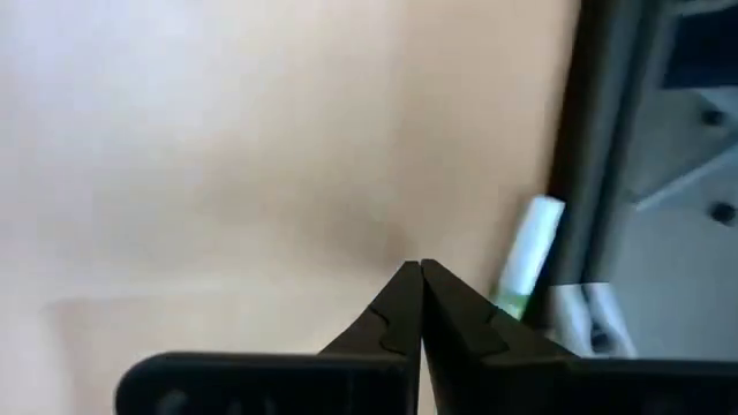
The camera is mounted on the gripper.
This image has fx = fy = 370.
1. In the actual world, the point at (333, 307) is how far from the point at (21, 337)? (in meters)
0.085 meters
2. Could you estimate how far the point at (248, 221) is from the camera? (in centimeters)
10.3 centimeters
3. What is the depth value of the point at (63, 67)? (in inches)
3.4 inches
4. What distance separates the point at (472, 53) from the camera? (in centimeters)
10.2 centimeters
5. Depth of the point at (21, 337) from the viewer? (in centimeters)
10.0 centimeters
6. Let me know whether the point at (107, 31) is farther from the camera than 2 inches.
Yes
